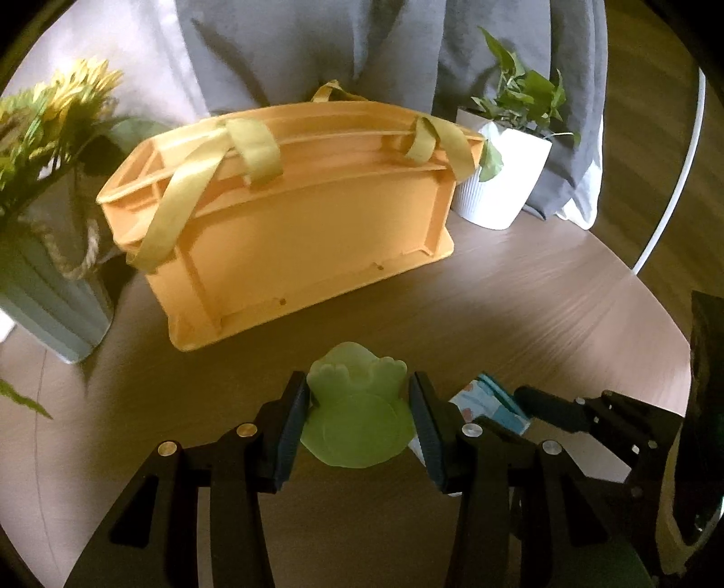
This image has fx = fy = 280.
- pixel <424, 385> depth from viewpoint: 10.1 cm
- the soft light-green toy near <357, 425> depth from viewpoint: 10.5 cm
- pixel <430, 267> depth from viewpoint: 28.2 cm
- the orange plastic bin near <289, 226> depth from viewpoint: 17.5 cm
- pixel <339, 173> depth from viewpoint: 15.6 cm
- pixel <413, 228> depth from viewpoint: 24.6 cm
